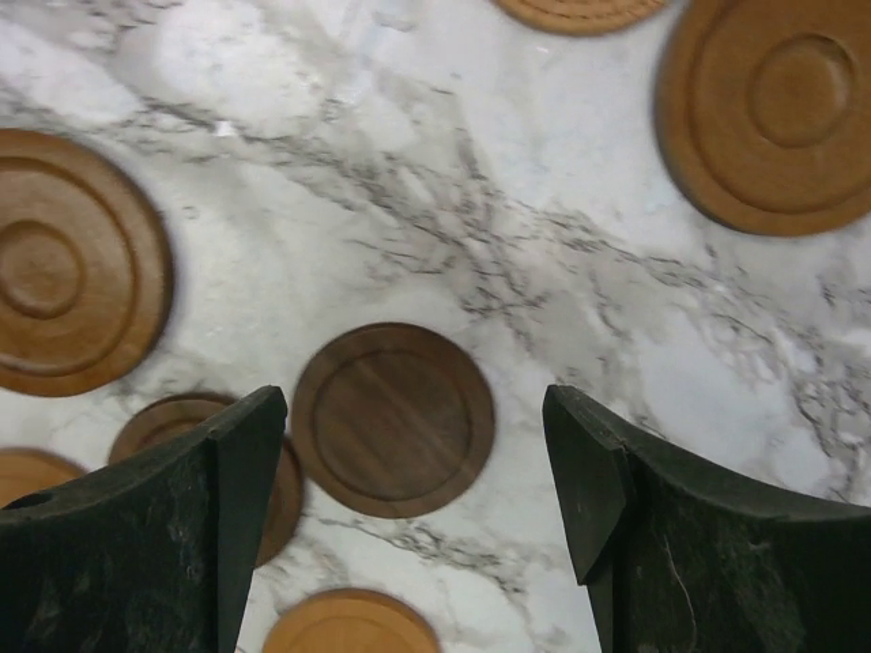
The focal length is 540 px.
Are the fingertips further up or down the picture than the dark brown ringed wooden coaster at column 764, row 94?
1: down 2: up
1

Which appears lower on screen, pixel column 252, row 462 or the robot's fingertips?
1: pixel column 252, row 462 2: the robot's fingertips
1

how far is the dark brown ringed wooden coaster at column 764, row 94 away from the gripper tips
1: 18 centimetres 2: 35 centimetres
1

